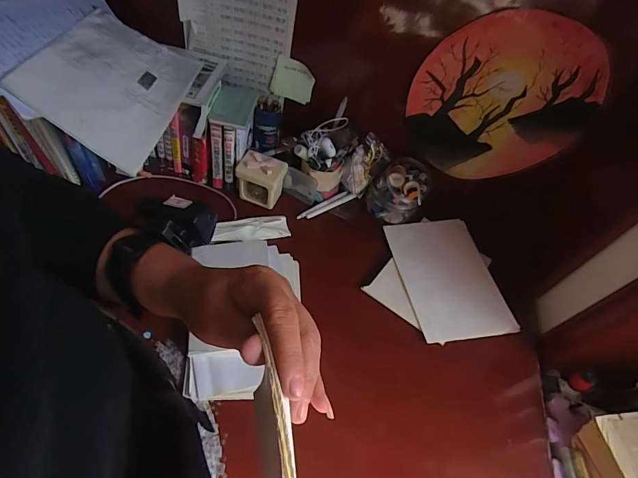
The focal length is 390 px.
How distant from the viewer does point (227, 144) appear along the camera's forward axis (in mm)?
756

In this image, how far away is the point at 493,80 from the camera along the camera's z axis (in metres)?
0.731

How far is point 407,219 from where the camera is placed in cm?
86.7

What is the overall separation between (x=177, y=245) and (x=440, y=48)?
0.610 metres

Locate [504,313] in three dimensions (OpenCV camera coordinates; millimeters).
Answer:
(351, 143, 757)

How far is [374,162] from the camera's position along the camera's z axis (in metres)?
0.861

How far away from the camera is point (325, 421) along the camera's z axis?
619 millimetres

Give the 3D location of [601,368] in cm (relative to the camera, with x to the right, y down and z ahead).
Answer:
(49.9, 23.3, 71.3)

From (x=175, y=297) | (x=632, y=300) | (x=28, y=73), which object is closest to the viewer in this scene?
(x=175, y=297)

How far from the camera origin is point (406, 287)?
755 millimetres

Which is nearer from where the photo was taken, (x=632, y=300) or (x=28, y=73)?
(x=28, y=73)

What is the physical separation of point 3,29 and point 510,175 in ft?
3.085

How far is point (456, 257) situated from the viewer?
0.817 m

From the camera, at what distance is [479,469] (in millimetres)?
587

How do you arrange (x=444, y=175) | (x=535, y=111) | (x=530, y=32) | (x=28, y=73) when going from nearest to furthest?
(x=28, y=73) < (x=530, y=32) < (x=535, y=111) < (x=444, y=175)

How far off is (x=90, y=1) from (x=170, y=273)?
0.681 metres

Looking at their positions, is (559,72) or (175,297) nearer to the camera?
(175,297)

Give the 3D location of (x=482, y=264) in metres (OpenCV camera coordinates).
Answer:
(0.337, 0.055, 0.829)

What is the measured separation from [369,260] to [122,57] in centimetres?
59.3

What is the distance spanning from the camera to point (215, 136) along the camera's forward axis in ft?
2.444

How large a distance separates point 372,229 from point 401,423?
1.281ft

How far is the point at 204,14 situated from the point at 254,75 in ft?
0.450

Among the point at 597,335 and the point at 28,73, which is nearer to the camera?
the point at 28,73
